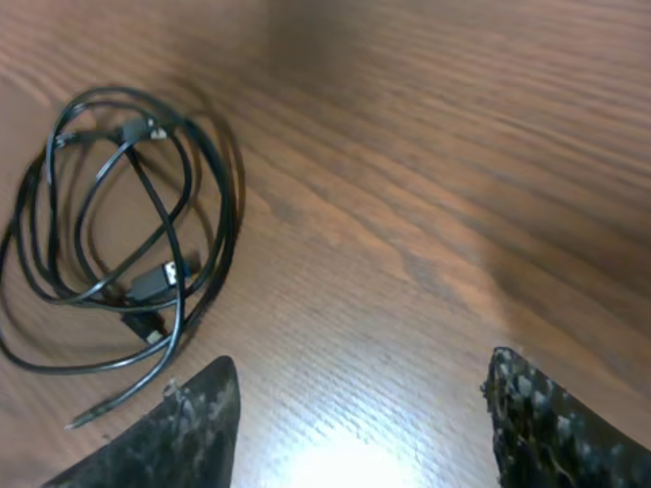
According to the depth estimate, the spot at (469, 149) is 208 mm from the camera.
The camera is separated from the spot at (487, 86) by 212 mm.
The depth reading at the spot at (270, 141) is 255 mm.
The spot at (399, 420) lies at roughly 194 mm from the camera.
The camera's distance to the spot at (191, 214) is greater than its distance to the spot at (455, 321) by 72 mm.
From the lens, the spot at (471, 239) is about 199 mm away.
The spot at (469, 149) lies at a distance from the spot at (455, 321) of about 83 mm.
